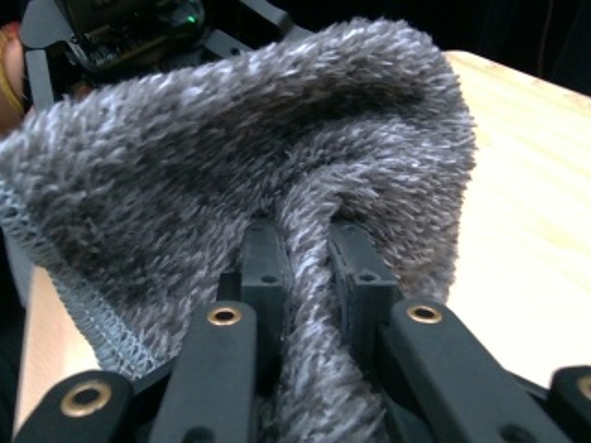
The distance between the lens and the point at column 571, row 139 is 41.1 cm.
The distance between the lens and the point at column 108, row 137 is 7.9 cm.
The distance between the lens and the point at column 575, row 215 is 32.2 cm.
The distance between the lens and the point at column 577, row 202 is 33.4 cm.
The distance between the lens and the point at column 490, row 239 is 30.1 cm.
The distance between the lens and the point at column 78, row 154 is 7.7 cm.
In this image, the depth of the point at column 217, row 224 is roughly 9.8 cm.
